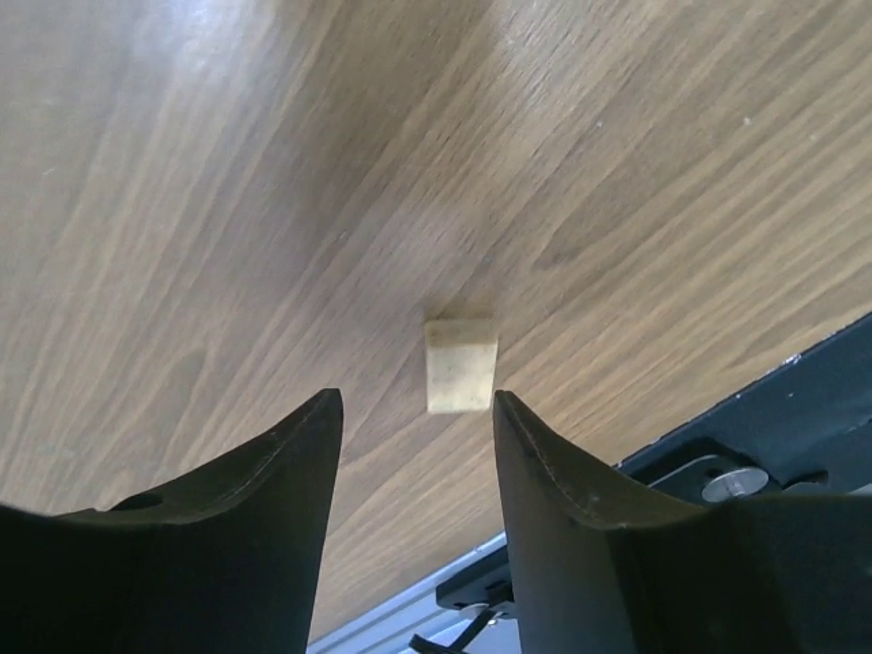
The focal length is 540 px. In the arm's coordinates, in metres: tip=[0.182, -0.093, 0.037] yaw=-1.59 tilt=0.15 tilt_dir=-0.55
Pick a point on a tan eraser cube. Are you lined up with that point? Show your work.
Tan eraser cube: at (461, 346)
Going straight down, the gripper lands at: (412, 328)
Gap right in the image: about 0.014 m
Gap up in the image: about 0.002 m
Image right, in the arm's axes = (cos(yaw), sin(yaw)) = (cos(-1.59), sin(-1.59)) = (-0.019, -1.000)
Image up, in the arm's axes = (-sin(yaw), cos(yaw)) = (1.000, -0.019)
Move = gap right * image right + gap up * image up = 0.014 * (-0.019, -1.000) + 0.002 * (1.000, -0.019) = (0.002, -0.014) m
Goal = tip + move = (0.182, -0.093) + (0.002, -0.014) = (0.184, -0.107) m
Distance to move = sqrt(0.002^2 + (-0.014)^2) = 0.014 m
Lined up (within 0.02 m)? 0.014 < 0.02, so yes
